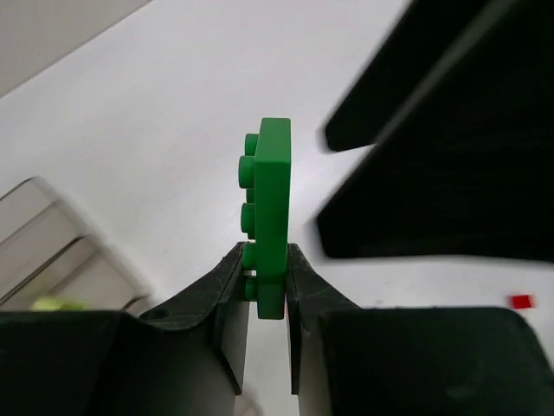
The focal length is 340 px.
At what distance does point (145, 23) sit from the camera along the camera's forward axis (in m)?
0.44

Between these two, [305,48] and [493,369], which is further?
[305,48]

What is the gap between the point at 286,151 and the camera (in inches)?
3.89

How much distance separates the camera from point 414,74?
0.14m

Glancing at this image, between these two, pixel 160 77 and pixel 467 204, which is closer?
pixel 467 204

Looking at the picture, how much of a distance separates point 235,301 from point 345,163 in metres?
0.38

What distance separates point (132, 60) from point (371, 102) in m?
0.39

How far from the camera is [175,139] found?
16.19 inches

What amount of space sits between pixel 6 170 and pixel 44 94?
0.332 ft

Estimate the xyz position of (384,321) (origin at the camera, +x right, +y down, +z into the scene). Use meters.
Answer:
(0.010, 0.010, 0.033)

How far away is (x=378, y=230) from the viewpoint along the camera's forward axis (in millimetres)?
73

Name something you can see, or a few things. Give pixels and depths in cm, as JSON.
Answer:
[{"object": "green brick", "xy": [274, 199], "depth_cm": 9.9}]

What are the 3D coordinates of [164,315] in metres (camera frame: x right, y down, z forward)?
(-0.025, 0.022, 0.074)

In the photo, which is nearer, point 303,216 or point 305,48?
point 303,216

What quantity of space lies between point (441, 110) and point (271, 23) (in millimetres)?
484

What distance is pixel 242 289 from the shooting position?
0.301 feet

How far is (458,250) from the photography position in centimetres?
7.2

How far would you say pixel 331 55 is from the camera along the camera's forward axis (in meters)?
0.48
